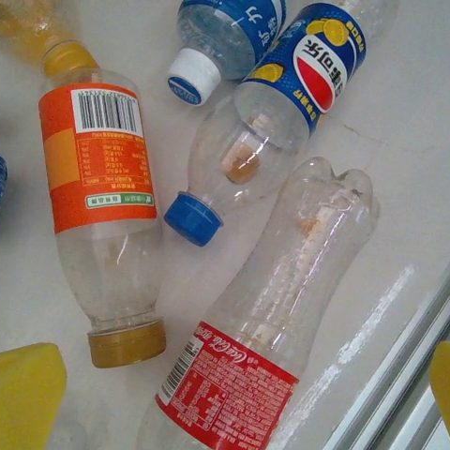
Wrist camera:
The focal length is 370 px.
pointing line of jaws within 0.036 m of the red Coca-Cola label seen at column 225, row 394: no
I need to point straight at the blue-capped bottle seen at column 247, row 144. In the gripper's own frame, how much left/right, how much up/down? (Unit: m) right 0.001, then up 0.021
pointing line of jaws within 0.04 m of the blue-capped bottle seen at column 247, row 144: yes
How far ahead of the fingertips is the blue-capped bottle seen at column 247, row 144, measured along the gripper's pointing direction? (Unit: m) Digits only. 0.144
